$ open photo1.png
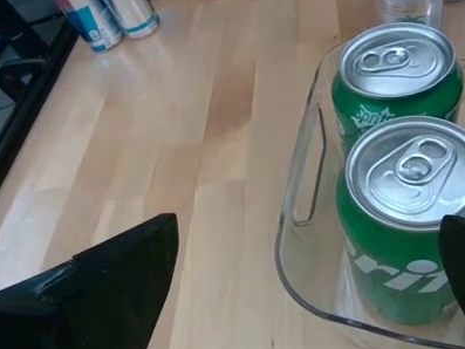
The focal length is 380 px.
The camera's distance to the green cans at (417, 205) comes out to 13.4cm.
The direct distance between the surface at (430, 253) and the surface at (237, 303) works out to 16.3cm.
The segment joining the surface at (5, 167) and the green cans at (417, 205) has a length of 45.4cm.
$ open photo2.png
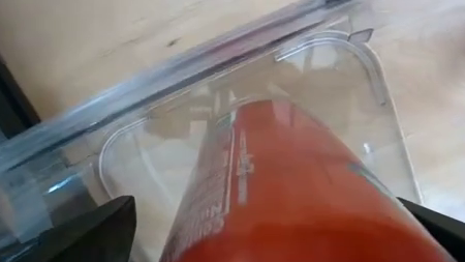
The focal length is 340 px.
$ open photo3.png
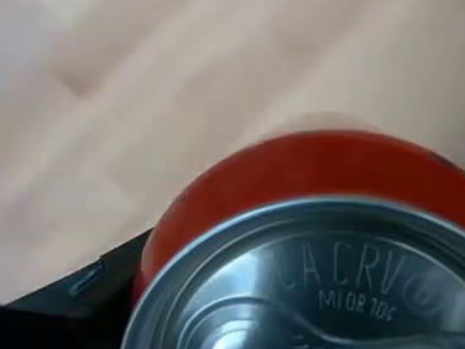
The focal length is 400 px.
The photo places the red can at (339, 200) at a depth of 5.3cm.
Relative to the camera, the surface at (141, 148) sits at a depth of 29.1cm.
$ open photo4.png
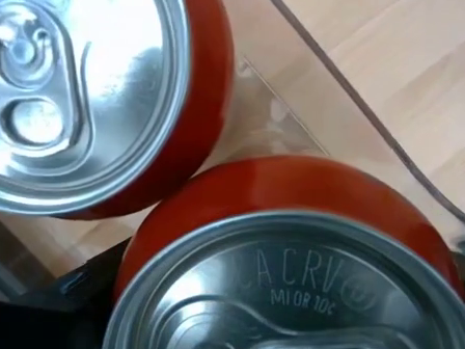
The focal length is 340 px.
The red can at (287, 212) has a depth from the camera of 5.8cm.
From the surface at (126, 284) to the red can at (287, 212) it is 3.3cm.
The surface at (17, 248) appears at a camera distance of 19.5cm.
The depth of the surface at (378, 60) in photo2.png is 15.7cm.
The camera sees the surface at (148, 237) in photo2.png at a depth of 17.9cm.
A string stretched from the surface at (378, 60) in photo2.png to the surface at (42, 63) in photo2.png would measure 15.5cm.
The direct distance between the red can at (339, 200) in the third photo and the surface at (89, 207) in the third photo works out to 26.6cm.
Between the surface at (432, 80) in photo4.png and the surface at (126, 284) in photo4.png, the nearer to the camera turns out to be the surface at (126, 284) in photo4.png.
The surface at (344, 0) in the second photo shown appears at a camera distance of 15.0cm.
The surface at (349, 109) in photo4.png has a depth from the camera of 18.0cm.
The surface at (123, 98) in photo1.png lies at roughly 45.7cm from the camera.
